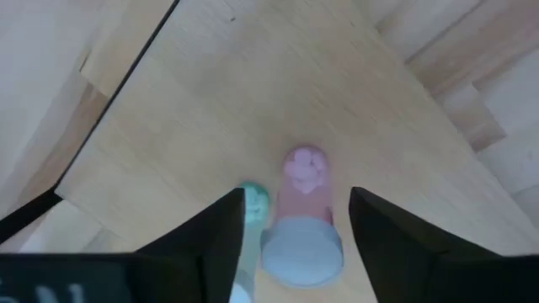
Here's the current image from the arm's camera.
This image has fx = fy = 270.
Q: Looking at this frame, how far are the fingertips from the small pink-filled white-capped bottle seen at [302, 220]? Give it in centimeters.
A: Around 2.4 centimeters.
